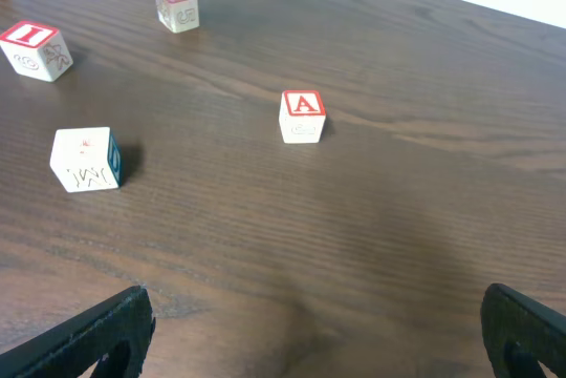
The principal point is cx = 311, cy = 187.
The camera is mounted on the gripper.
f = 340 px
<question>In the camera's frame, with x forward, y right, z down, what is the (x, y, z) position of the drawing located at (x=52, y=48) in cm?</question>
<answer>26.1, -20.1, -10.7</answer>
